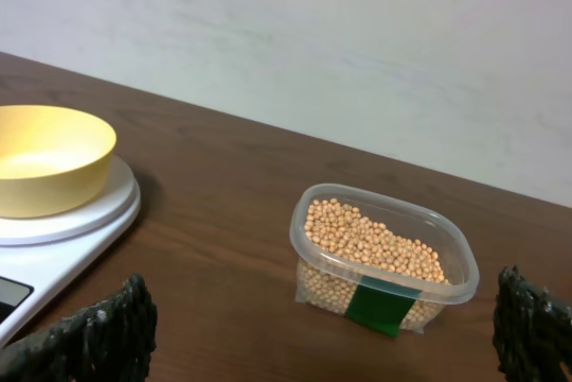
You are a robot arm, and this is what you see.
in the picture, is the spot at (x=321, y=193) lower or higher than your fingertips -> Higher
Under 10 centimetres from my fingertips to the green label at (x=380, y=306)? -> No
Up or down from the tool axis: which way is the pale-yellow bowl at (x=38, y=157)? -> Down
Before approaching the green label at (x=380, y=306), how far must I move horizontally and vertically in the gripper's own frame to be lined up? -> Right: 4.9 centimetres and down: 12.9 centimetres
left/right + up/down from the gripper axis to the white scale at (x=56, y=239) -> Left: 20.1 centimetres and down: 7.1 centimetres
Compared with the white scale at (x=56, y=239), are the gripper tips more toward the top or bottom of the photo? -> Bottom
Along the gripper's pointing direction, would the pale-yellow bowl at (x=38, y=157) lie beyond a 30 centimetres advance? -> No
